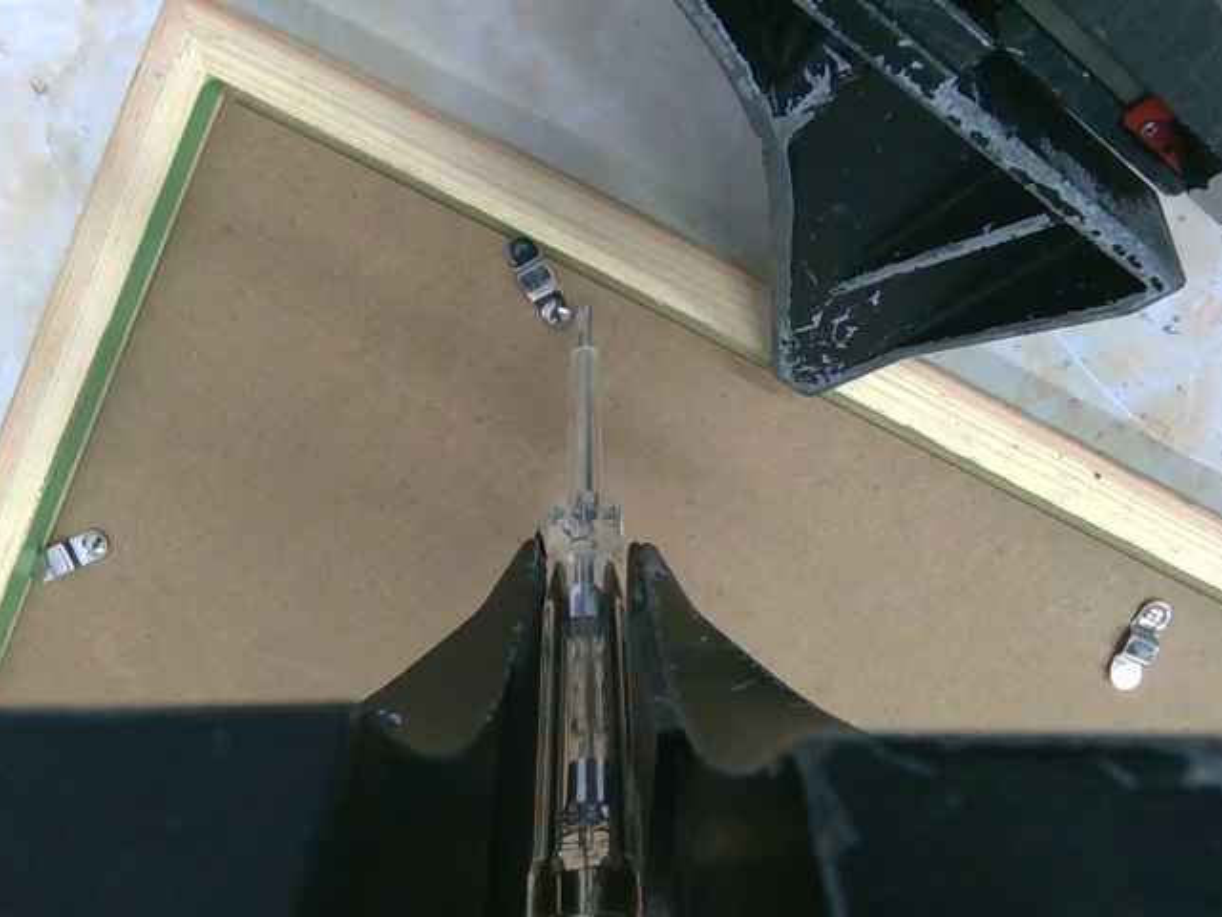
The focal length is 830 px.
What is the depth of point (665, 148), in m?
0.201
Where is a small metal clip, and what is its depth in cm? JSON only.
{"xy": [1137, 650], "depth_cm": 20.7}
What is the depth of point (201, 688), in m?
0.215
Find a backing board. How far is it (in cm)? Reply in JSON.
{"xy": [317, 482], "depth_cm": 20.5}
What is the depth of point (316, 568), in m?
0.209
